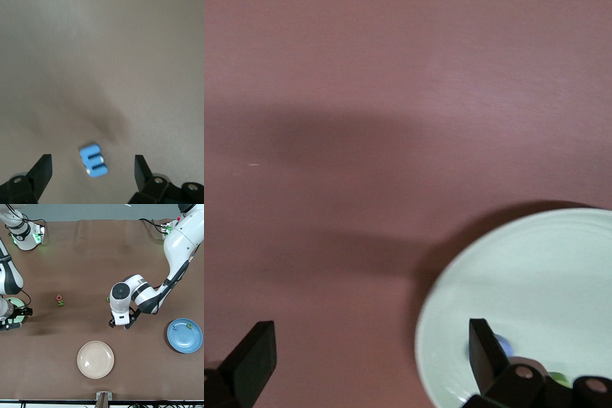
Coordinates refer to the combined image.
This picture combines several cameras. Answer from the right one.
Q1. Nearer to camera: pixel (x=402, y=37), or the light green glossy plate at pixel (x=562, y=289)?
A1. Pixel (x=402, y=37)

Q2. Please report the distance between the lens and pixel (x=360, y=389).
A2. Approx. 269 mm

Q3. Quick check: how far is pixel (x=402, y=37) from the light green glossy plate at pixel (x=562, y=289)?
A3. Approx. 203 mm

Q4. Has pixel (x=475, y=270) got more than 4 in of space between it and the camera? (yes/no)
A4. Yes

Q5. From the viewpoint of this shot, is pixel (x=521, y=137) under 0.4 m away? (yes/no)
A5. Yes

